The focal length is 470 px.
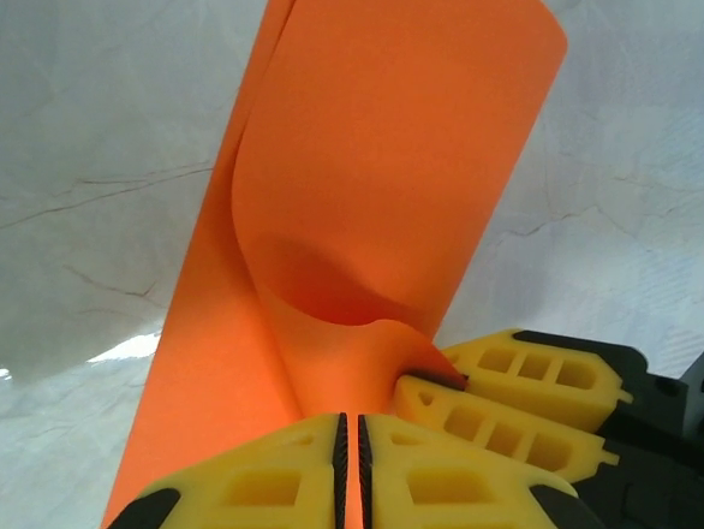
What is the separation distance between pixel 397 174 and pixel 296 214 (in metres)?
0.034

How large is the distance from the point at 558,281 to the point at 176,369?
0.173 m

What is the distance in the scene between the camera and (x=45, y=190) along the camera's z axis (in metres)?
0.084

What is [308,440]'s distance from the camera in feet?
0.255

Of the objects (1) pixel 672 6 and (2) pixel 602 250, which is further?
(2) pixel 602 250

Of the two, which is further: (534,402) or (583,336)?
(583,336)

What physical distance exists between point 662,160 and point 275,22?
0.230m

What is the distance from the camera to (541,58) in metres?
0.156

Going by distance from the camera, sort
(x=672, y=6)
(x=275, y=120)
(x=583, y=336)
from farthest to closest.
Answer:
(x=583, y=336)
(x=672, y=6)
(x=275, y=120)

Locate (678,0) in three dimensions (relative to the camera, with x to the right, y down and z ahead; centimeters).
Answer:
(13.9, -11.3, 19.9)

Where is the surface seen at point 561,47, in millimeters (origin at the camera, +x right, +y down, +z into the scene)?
(72, -75, 161)

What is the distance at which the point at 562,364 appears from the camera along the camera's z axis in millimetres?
141

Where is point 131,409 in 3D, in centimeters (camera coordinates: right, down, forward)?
(-5.1, 3.4, 10.9)

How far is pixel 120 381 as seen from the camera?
0.105 metres

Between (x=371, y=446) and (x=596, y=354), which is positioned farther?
(x=596, y=354)

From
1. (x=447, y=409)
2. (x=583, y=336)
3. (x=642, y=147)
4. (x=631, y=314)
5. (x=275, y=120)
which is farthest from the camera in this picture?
(x=631, y=314)

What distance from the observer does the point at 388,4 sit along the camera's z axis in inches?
4.51

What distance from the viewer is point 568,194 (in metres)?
0.197

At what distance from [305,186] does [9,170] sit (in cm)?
6.1

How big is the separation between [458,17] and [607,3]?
0.080 metres

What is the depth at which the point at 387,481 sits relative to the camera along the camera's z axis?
64 millimetres

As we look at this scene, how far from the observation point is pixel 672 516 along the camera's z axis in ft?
0.326

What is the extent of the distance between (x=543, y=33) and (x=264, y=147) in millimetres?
106
